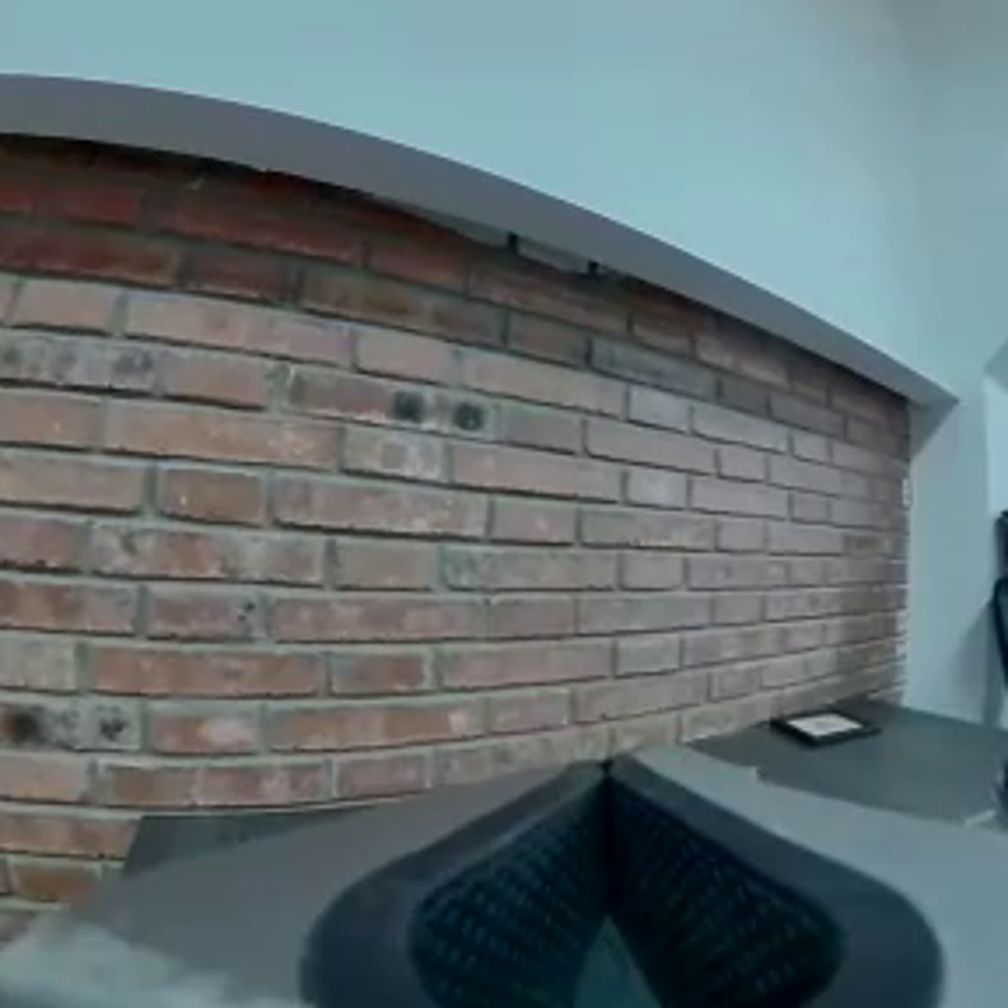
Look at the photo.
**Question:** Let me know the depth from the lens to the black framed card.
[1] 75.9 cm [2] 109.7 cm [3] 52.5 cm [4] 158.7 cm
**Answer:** [1]

